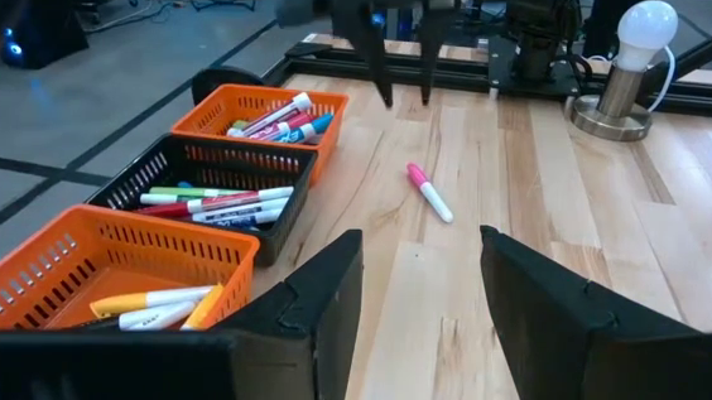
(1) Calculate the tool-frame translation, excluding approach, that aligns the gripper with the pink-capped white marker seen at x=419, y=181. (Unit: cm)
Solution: right 2.1 / down 8.8
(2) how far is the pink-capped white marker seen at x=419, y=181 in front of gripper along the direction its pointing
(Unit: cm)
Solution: 29.2
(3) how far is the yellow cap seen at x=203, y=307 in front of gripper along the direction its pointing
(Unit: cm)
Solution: 10.8
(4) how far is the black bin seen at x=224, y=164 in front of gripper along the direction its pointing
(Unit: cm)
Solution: 27.7
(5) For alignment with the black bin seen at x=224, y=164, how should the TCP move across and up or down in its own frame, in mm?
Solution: left 169 / down 66
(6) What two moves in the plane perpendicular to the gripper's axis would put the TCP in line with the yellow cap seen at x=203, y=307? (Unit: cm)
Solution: left 12.2 / down 10.2
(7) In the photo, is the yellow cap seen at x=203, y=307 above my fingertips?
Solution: no
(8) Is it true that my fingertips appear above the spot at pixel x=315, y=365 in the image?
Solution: yes
